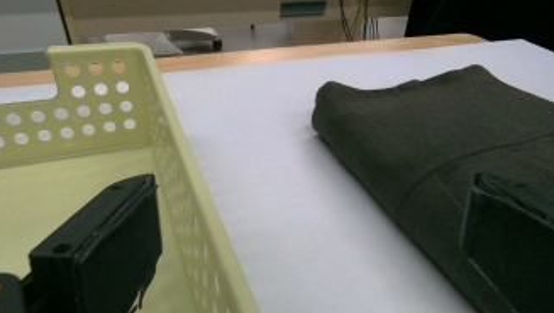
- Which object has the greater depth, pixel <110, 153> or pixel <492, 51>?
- Pixel <492, 51> is further.
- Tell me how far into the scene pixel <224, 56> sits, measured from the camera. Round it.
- 21 inches.
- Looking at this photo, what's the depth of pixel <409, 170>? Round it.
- I'd estimate 9 inches.
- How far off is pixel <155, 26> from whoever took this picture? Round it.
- Looks like 54 inches.
